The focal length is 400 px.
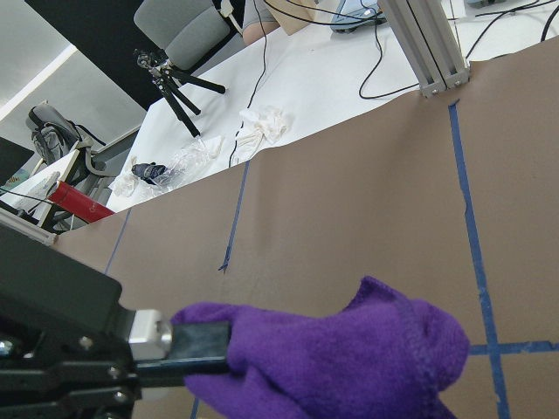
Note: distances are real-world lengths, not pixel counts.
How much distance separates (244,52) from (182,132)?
0.34 meters

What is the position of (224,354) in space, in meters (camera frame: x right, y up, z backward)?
(-0.028, -0.072, -0.197)

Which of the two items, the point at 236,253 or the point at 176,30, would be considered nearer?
the point at 236,253

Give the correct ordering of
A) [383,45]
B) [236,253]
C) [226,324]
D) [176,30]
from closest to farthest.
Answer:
[226,324] → [236,253] → [383,45] → [176,30]

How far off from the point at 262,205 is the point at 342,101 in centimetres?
35.0

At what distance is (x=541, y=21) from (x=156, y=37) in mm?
2180

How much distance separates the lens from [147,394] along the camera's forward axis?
0.729ft

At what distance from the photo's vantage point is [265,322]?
196mm

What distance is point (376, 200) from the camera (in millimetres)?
573

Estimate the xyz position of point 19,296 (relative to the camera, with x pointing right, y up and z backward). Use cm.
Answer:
(-12.1, -4.1, -18.6)

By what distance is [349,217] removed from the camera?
587 millimetres

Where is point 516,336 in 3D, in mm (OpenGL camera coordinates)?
(226, -123, -385)

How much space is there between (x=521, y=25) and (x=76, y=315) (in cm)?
82.6

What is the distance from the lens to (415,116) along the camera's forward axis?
2.002 feet

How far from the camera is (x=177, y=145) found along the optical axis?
130.0 centimetres

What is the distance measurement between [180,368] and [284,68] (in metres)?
1.06

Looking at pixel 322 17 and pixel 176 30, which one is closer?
pixel 322 17

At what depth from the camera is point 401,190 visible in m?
0.56

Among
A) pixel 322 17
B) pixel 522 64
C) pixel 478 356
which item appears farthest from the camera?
pixel 322 17

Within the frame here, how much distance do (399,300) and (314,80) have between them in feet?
3.00

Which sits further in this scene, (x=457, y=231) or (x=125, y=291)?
(x=125, y=291)

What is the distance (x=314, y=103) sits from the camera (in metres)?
0.97

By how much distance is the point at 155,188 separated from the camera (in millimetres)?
1227
